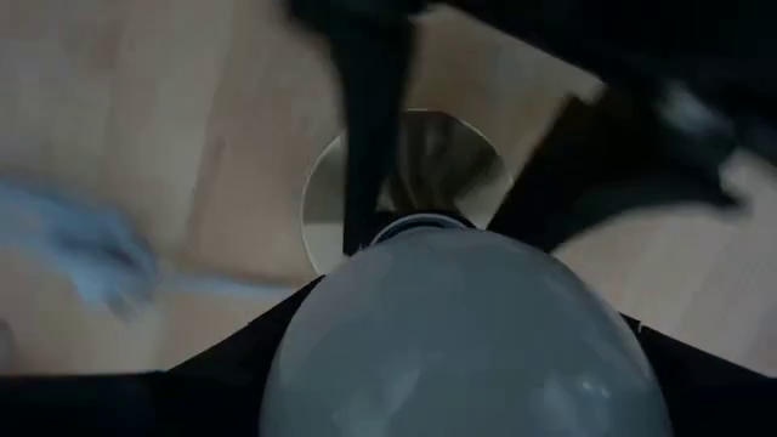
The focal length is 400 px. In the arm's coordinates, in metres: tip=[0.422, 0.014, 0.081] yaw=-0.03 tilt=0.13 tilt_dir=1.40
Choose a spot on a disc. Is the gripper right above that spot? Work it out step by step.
Disc: pixel (401, 182)
Going straight down, the gripper lands at: (411, 219)
Gap right in the image ≈ -0.005 m
Gap up in the image ≈ 0.018 m
Image right, in the arm's axes = (cos(yaw), sin(yaw)) = (cos(-0.03), sin(-0.03)) = (1.000, -0.030)
Image up, in the arm's axes = (-sin(yaw), cos(yaw)) = (0.030, 1.000)
Move = gap right × image right + gap up × image up = -0.005 × (1.000, -0.030) + 0.018 × (0.030, 1.000) = (-0.004, 0.018) m
New position = tip + move = (0.422, 0.014) + (-0.004, 0.018) = (0.418, 0.032) m
Length of the move = √((-0.004)² + 0.018²) = 0.018 m
Lined up (within 0.02 m)? 0.018 < 0.02, so yes
